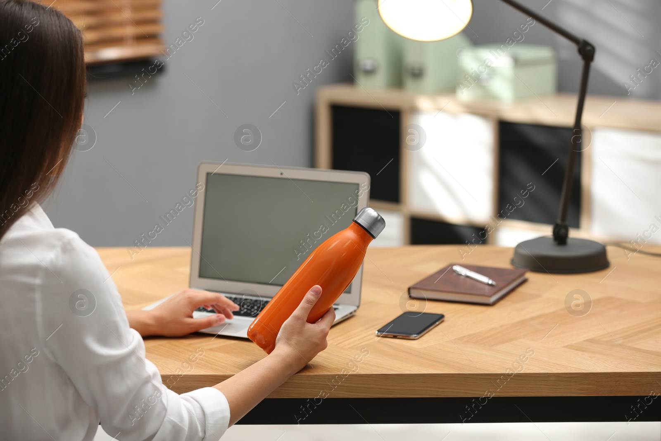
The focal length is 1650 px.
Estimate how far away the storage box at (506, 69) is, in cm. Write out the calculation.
Opposite edges: (459, 72), (557, 72)
Real size across the view ≈ 27.9 cm
Size in the image = 557 - 459 = 98 px
Distance from the camera = focal length × real size / size in the image = 1650 × 27.9 / 98 = 469.7 cm
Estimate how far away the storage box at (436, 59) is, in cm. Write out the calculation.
Opposite edges: (403, 45), (470, 45)
Real size across the view ≈ 20.3 cm
Size in the image = 470 - 403 = 67 px
Distance from the camera = focal length × real size / size in the image = 1650 × 20.3 / 67 = 499.9 cm
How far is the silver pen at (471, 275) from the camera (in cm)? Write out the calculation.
Opposite edges: (452, 266), (495, 285)
Real size across the view ≈ 8.6 cm
Size in the image = √((495 - 452)² + (285 - 266)²) = 47 px
Distance from the camera = focal length × real size / size in the image = 1650 × 8.6 / 47 = 301.9 cm
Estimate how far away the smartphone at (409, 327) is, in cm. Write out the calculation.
Opposite edges: (376, 333), (444, 316)
Real size across the view ≈ 12.1 cm
Size in the image = √((444 - 376)² + (333 - 316)²) = 70 px
Distance from the camera = focal length × real size / size in the image = 1650 × 12.1 / 70 = 285.2 cm
